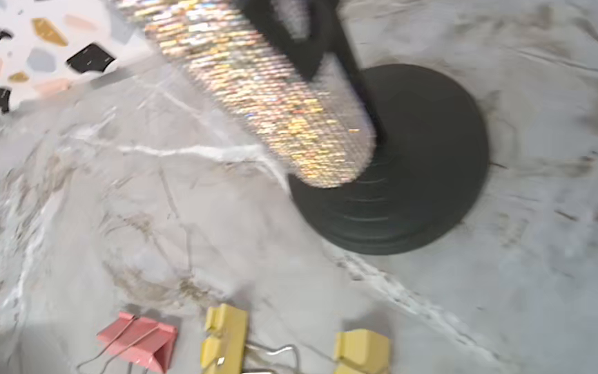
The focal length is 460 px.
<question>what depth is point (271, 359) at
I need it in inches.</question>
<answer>Roughly 10.7 inches</answer>
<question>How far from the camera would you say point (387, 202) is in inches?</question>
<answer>Roughly 10.4 inches</answer>
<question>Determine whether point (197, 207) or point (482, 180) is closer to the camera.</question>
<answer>Point (482, 180)</answer>
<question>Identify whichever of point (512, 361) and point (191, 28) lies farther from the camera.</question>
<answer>Point (512, 361)</answer>
